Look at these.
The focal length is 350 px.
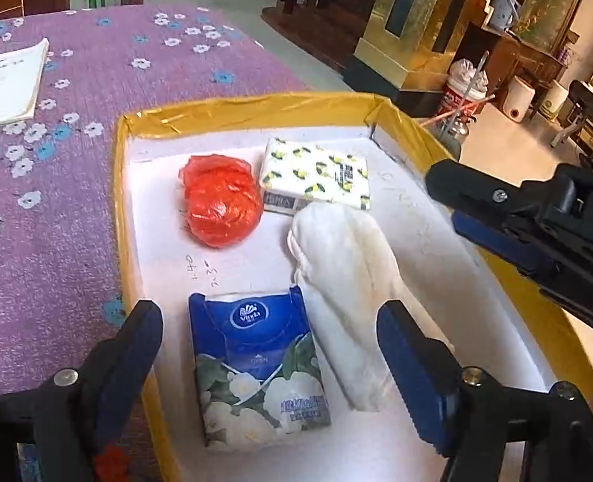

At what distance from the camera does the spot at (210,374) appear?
5.5 in
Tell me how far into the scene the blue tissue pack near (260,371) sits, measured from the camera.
5.7 in
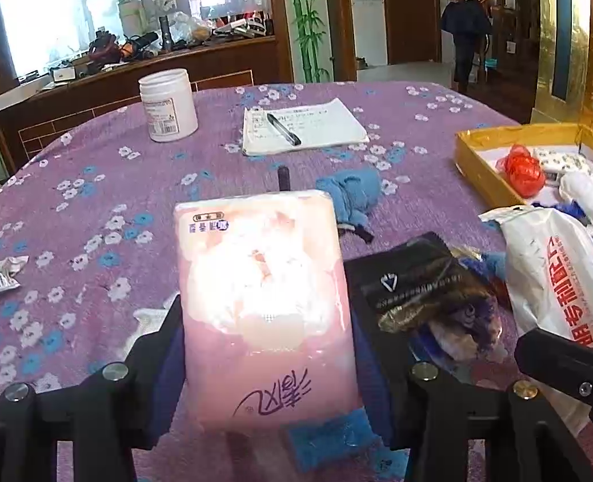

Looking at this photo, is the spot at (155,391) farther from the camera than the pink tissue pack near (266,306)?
nope
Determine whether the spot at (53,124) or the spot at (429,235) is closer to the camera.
the spot at (429,235)
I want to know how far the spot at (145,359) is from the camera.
3.3 in
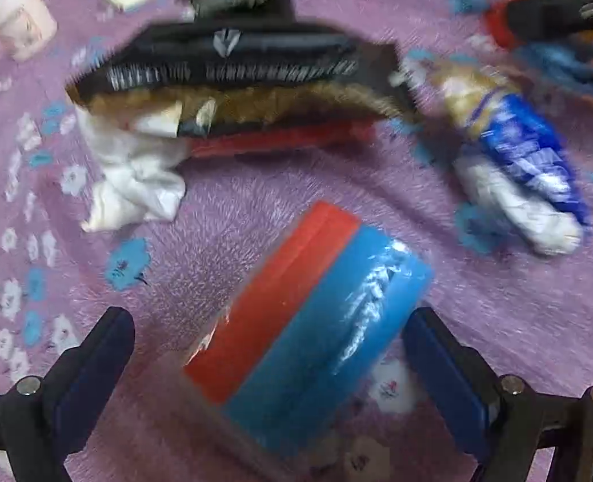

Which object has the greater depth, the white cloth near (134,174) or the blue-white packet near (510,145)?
the white cloth
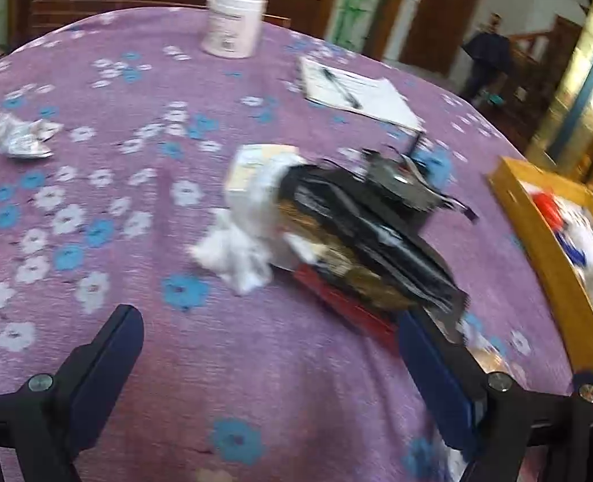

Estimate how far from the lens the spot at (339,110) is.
17.1 in
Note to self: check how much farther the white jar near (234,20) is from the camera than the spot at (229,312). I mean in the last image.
9.9 in
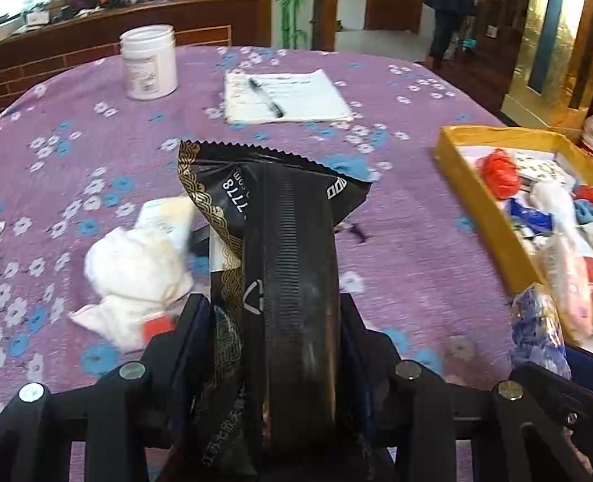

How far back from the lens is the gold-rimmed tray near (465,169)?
13.0 in
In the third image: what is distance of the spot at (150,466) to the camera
4.4 in
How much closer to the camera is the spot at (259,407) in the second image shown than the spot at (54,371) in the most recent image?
3.5 in
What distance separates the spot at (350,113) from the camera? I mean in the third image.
5.0 in
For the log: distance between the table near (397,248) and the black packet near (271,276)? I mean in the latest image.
8.8 in
